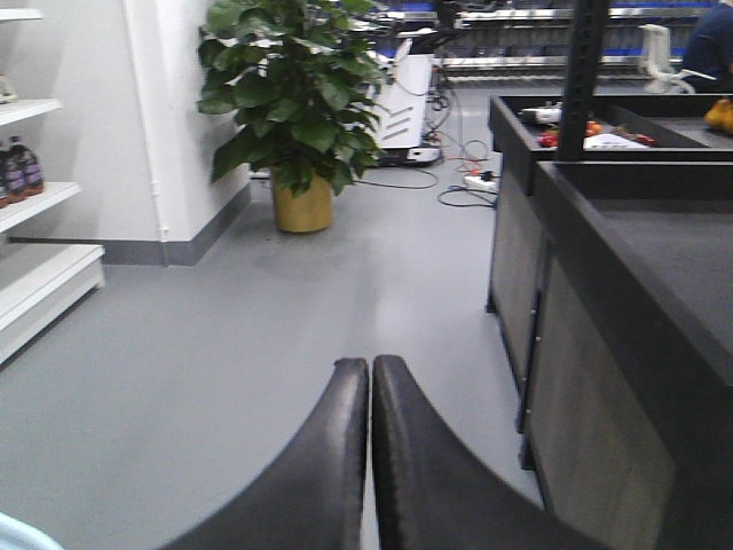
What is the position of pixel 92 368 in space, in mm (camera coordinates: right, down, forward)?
(-853, 352, 1802)

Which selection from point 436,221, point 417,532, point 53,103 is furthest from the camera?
point 436,221

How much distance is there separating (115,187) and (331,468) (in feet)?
8.373

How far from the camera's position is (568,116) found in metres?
1.118

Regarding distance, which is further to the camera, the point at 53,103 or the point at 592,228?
the point at 53,103

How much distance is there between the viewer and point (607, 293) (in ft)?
2.471

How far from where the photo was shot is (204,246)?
2625 mm

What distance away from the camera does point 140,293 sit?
7.426 feet

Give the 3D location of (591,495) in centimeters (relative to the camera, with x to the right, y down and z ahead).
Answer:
(36.3, 38.0, 90.9)

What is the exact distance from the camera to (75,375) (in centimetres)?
177.2

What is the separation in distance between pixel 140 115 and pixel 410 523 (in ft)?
7.931

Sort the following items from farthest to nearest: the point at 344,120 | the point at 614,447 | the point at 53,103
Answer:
the point at 344,120 > the point at 53,103 > the point at 614,447

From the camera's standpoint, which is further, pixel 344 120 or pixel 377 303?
pixel 344 120

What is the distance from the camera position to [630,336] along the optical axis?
0.680 m

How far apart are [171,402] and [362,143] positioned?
152.7cm

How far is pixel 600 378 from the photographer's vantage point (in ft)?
2.894

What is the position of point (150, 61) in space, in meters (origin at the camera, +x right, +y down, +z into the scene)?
(-0.798, -0.736, 2.149)

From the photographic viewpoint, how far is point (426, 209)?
315.3 cm

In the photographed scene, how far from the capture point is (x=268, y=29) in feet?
7.299

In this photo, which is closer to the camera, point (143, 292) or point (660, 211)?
point (660, 211)

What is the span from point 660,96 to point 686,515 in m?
1.537

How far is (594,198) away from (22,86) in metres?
2.183

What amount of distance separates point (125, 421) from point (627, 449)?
4.279 ft
